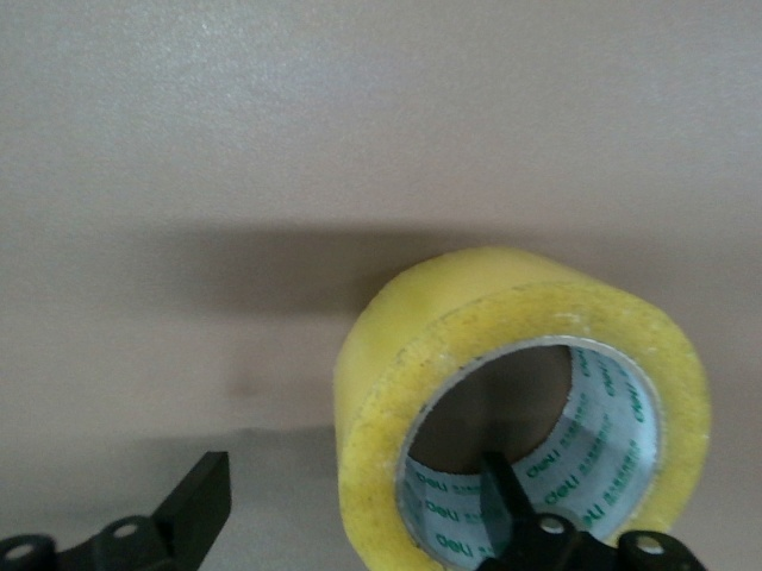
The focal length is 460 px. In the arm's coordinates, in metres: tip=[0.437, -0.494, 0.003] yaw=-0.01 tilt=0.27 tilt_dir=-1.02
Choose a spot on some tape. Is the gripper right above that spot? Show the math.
Tape: pixel (488, 347)
Where the gripper would land: (355, 464)
Error right in the image ≈ 0.032 m
Error up in the image ≈ 0.060 m
Image right, in the arm's axes = (cos(yaw), sin(yaw)) = (cos(-0.01), sin(-0.01)) = (1.000, -0.010)
Image up, in the arm's axes = (-sin(yaw), cos(yaw)) = (0.010, 1.000)
Move = error right · image right + error up · image up = 0.032 · (1.000, -0.010) + 0.060 · (0.010, 1.000) = (0.033, 0.060) m
Target = tip + move = (0.437, -0.494) + (0.033, 0.060) = (0.470, -0.434) m
Length of the move = √(0.033² + 0.060²) = 0.068 m
Lined up (within 0.02 m)? 0.068 ≥ 0.02, so no
